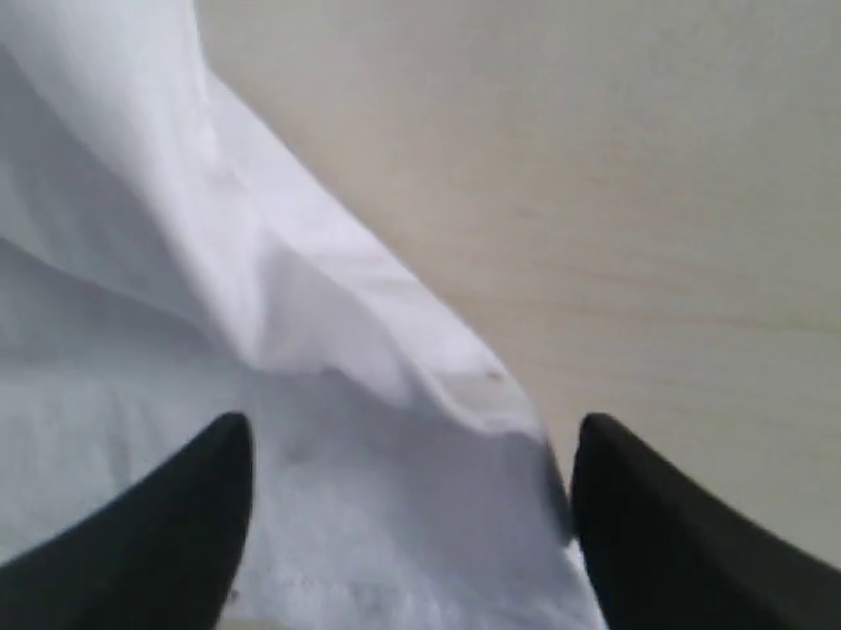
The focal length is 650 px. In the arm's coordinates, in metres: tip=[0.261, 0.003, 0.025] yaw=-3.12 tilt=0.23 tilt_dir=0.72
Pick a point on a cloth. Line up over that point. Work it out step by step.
Cloth: pixel (188, 281)
Spot straight below the gripper: (433, 388)
Offset right in the image ≈ -0.053 m
Offset up in the image ≈ 0.019 m
Image right, in the arm's axes = (cos(yaw), sin(yaw)) = (cos(-3.12), sin(-3.12)) = (-1.000, -0.022)
Image up, in the arm's axes = (-sin(yaw), cos(yaw)) = (0.022, -1.000)
Move = offset right × image right + offset up × image up = -0.053 × (-1.000, -0.022) + 0.019 × (0.022, -1.000) = (0.053, -0.018) m
Target = tip + move = (0.261, 0.003) + (0.053, -0.018) = (0.314, -0.015) m
Length of the move = √(0.053² + (-0.018)²) = 0.056 m
Already lined up (within 0.02 m)? 0.056 ≥ 0.02, so no
